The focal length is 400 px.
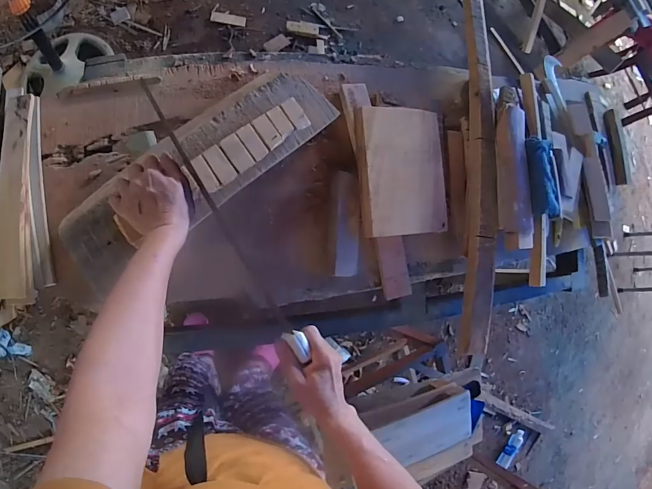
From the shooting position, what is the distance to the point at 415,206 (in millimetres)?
639

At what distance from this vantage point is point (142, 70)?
577mm

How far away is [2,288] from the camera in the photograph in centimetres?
45.5

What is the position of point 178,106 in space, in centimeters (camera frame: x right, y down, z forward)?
(-23.5, -22.6, 58.3)

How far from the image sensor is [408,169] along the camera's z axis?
2.091 ft

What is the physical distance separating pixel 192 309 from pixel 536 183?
3.361 ft

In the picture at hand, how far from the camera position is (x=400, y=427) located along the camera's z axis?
0.805 meters

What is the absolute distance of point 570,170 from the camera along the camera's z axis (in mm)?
731

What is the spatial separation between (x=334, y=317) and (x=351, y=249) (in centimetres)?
12.6

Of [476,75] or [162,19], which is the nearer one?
[476,75]

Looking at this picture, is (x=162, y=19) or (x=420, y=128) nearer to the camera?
(x=420, y=128)

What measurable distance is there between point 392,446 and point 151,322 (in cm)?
68.7

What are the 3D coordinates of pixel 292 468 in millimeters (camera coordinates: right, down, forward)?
(-35, 271, 423)

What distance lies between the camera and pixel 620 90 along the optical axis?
2067mm

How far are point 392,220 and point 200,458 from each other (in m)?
0.444

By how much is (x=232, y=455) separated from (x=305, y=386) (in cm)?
12.3

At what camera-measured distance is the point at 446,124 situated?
2.421ft

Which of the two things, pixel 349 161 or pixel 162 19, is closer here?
pixel 349 161

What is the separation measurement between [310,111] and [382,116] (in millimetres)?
128

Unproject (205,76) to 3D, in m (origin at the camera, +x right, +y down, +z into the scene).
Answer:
(-0.199, -0.286, 0.605)

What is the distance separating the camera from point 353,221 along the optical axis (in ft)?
2.092
